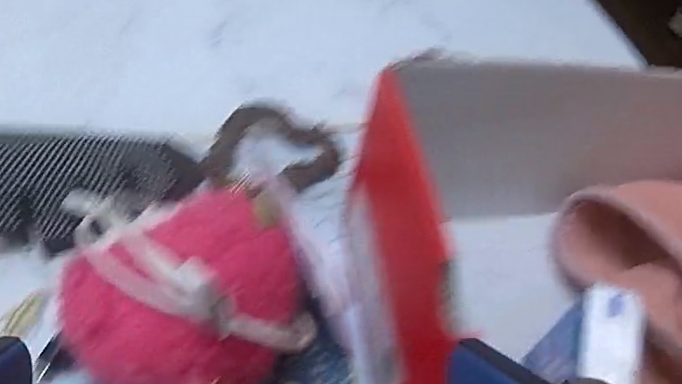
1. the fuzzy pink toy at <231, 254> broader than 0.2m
Nope
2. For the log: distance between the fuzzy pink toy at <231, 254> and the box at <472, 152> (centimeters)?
Approximately 14.6cm
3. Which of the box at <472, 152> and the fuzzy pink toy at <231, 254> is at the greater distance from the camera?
The box
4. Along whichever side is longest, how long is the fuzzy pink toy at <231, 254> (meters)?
Approximately 0.093m
